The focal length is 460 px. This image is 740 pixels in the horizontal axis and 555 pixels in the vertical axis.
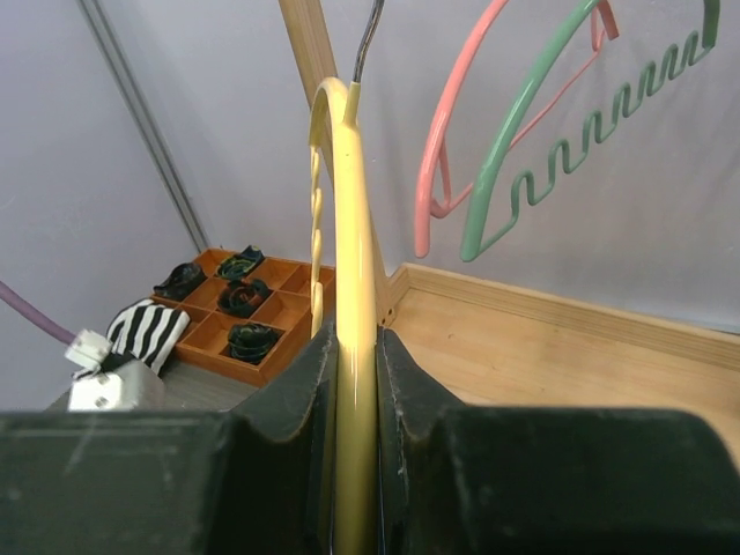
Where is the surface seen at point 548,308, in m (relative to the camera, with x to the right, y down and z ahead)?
(0.282, 0.039, 0.690)

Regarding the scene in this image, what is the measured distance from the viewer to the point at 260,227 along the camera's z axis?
97.8cm

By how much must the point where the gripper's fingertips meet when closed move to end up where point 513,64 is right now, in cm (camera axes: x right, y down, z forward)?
(19.5, -29.8, 42.9)

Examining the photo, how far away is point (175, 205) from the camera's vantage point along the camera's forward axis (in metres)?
1.012

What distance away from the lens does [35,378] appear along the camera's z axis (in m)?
0.794

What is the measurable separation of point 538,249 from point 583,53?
0.292m

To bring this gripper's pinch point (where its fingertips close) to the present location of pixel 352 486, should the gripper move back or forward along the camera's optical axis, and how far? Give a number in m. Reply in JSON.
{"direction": "back", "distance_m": 0.046}

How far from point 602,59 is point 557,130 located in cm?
9.6

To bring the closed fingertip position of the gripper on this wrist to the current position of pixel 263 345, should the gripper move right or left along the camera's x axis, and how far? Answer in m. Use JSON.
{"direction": "left", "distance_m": 0.153}

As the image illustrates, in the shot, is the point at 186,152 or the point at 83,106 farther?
the point at 186,152

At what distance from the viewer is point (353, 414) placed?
0.112m

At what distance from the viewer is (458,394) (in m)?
0.623

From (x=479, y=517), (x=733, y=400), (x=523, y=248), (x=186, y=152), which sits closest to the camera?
(x=479, y=517)

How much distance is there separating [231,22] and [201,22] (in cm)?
6.1

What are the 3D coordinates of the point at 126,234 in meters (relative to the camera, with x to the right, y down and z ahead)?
(-0.483, -0.099, 0.918)

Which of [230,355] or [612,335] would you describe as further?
[230,355]

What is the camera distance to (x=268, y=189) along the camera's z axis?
89.6 cm

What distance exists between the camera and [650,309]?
70.5 centimetres

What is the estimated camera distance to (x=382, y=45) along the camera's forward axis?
636 millimetres

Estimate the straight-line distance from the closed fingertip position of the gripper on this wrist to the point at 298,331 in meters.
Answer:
0.620

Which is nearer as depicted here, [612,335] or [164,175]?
[612,335]

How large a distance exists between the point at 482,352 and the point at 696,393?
0.270 m

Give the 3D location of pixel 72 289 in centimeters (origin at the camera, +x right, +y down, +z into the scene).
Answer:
(-54.0, 1.3, 83.4)

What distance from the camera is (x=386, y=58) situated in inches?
25.34

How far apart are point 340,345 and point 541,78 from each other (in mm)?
219

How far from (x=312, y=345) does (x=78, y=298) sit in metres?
0.888

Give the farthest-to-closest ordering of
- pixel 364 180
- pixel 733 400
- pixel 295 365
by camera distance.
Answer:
pixel 733 400 → pixel 364 180 → pixel 295 365
